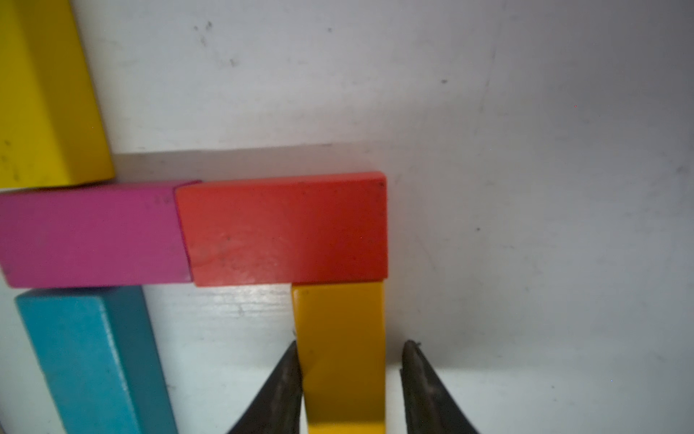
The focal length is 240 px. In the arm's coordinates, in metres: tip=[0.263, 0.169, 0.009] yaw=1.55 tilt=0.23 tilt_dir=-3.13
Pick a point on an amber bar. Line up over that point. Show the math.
Amber bar: pixel (342, 357)
Spot straight below the gripper: (359, 356)
Offset right in the picture ≈ -0.006 m
Offset up in the picture ≈ 0.010 m
Picture right, in the arm's axes = (cos(yaw), sin(yaw)) = (cos(1.55), sin(1.55)) = (0.021, 1.000)
Picture up, in the arm's axes = (-sin(yaw), cos(yaw)) = (-1.000, 0.021)
Move = offset right × picture right + offset up × picture up = -0.006 × (0.021, 1.000) + 0.010 × (-1.000, 0.021) = (-0.010, -0.006) m
Goal = tip + move = (0.263, 0.169) + (-0.010, -0.006) = (0.253, 0.163) m
Distance to move = √((-0.010)² + (-0.006)²) = 0.012 m
Lined up before moving (within 0.02 m)? 0.012 < 0.02, so yes
